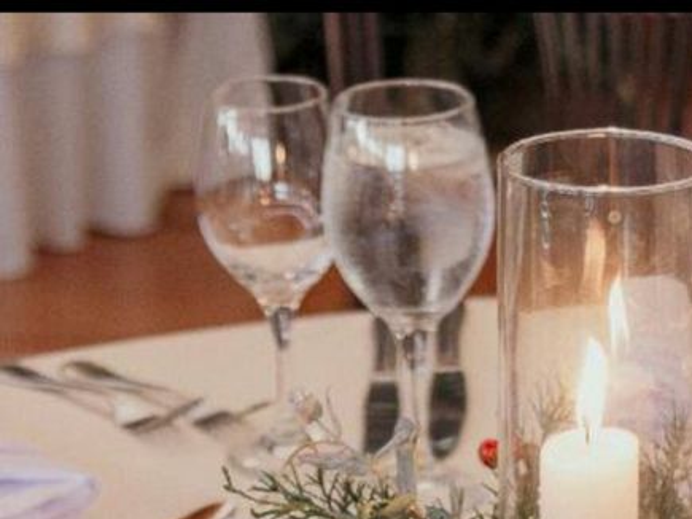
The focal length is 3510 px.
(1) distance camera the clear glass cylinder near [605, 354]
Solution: 1.41 metres, roughly.
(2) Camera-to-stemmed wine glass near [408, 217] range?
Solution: Somewhere near 1.77 metres.
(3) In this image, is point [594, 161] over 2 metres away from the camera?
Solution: no
